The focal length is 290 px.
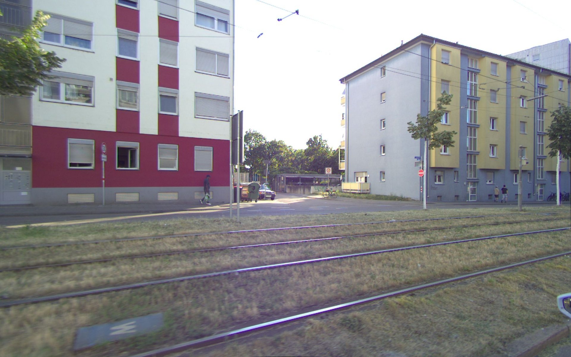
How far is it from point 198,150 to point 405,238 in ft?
49.1

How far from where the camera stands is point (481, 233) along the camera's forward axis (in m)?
7.22

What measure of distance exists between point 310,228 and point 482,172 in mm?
31513

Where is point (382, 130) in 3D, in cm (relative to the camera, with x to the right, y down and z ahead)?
(1037, -529, 3221)

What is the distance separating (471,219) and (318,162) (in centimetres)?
4961

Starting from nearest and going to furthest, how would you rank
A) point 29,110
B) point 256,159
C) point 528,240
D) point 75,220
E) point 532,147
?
point 528,240 < point 75,220 < point 29,110 < point 532,147 < point 256,159

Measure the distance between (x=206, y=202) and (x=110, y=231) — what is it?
10886mm

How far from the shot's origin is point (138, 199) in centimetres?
1675

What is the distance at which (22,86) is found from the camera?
767cm

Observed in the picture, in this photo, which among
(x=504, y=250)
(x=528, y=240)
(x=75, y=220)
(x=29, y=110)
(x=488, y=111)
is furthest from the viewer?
(x=488, y=111)

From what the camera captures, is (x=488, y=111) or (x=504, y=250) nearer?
(x=504, y=250)

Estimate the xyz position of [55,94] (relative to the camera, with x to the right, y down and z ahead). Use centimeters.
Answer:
(-1175, -418, 1481)

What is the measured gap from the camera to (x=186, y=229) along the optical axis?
6.85 metres

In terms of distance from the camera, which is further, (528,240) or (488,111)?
(488,111)

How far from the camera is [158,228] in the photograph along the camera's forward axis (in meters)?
6.96

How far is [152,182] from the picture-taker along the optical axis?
1712cm

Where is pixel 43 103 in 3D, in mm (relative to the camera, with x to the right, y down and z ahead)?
(-12119, -3675, 14512)

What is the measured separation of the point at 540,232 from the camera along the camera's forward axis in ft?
25.8

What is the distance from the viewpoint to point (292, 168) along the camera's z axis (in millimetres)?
46929

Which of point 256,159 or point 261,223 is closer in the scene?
point 261,223

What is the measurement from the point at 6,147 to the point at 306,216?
14983mm

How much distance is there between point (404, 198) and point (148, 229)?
24761mm

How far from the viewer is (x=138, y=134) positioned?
16.7m
